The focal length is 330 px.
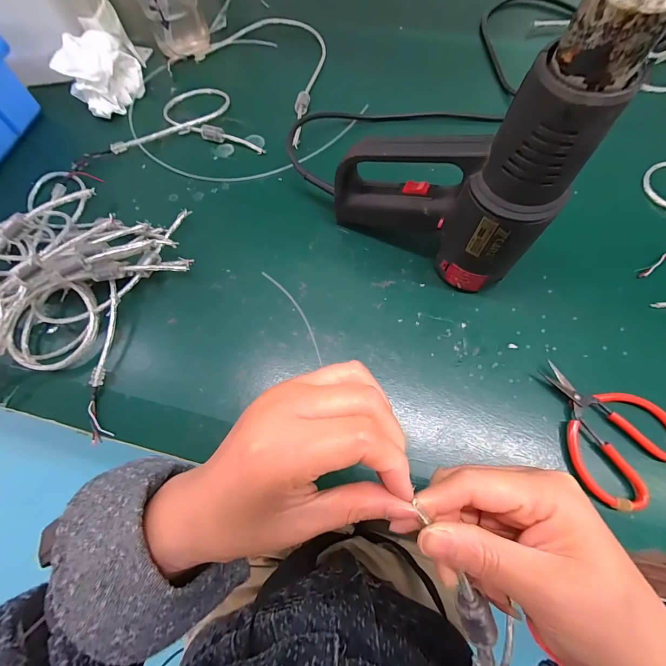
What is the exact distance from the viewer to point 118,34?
1.377 ft

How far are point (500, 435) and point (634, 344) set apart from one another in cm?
15.5

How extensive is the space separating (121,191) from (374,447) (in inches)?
16.66

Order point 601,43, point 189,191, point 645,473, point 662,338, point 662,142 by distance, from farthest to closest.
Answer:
point 662,142 > point 189,191 > point 662,338 > point 645,473 > point 601,43

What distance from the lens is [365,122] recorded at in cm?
41.1

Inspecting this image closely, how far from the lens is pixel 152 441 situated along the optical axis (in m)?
0.289

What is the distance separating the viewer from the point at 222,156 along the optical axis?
0.401 meters

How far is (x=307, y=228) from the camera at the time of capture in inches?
14.17

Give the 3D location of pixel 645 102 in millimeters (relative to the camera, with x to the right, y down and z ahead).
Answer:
(408, -301, 427)

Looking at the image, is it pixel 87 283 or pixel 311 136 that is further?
pixel 311 136

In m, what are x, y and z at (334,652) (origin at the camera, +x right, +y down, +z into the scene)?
(0.001, 0.193, 0.198)

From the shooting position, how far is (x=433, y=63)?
0.596m

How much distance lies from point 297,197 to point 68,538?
0.345 metres

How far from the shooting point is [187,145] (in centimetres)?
40.4

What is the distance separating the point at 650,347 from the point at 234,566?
383mm

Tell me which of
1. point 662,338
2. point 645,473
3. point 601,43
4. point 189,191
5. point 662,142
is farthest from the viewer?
point 662,142

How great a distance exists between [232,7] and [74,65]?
0.265m

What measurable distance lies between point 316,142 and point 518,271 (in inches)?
11.00

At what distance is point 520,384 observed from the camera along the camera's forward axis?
0.292 m

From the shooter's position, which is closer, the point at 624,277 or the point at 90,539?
the point at 90,539

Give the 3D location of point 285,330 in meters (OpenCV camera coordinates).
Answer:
(-0.046, -0.002, 0.318)

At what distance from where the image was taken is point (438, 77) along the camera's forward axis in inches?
23.85

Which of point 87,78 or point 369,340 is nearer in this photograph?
point 369,340
